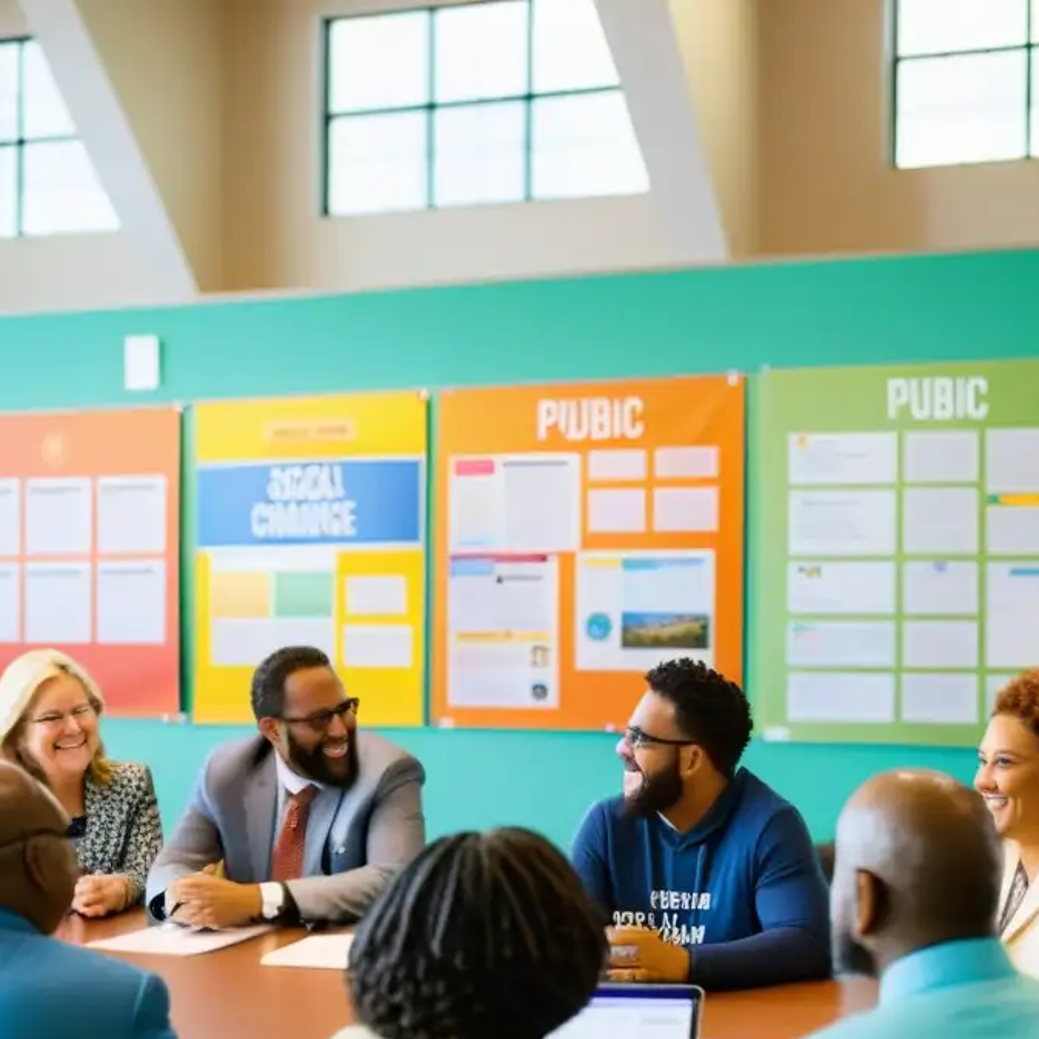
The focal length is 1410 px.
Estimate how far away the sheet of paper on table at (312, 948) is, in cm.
262.1
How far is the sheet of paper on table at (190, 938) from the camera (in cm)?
275.0
